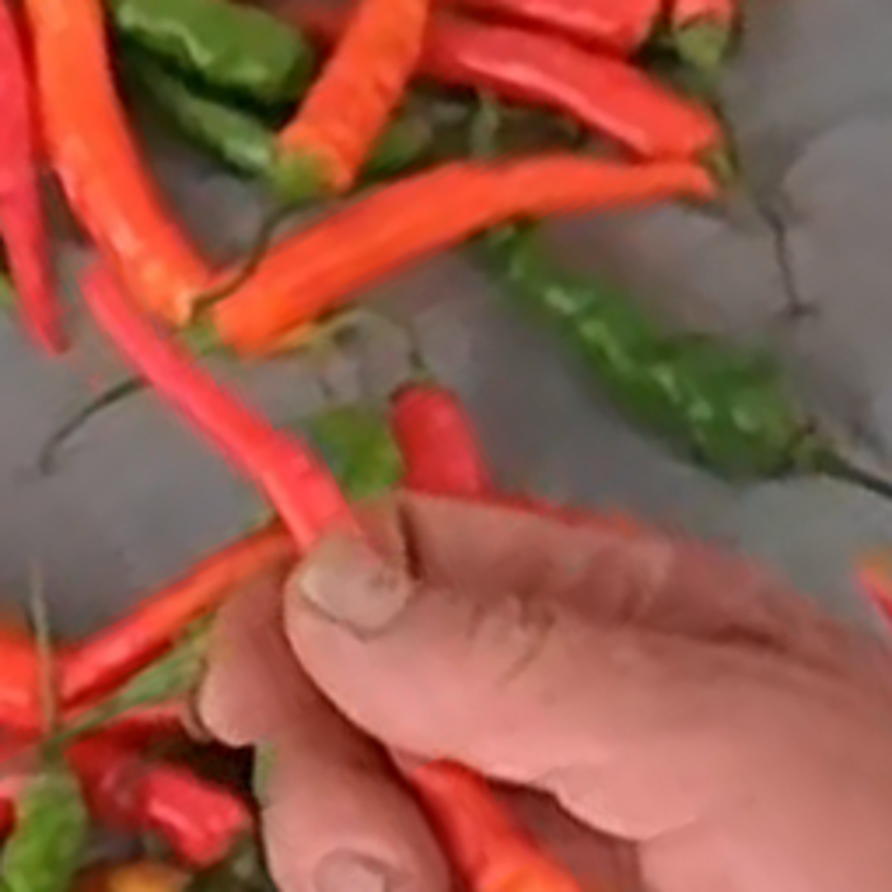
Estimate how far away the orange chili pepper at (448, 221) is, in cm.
48.7
